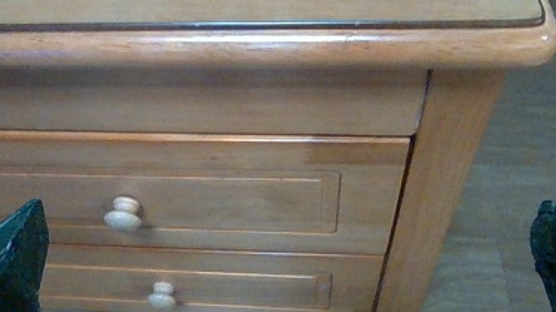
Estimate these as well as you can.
side shift to align with the round pale knob at (121,220):
8.2 cm left
the drawer at (277,193) forward distance from tips along the approach axis:
22.6 cm
the wooden leg at (461,97) fingertip range:
23.7 cm
L/R of the drawer at (277,193) w.r.t. gripper:
Right
distance from camera to the round pale knob at (121,220):
39.8 cm
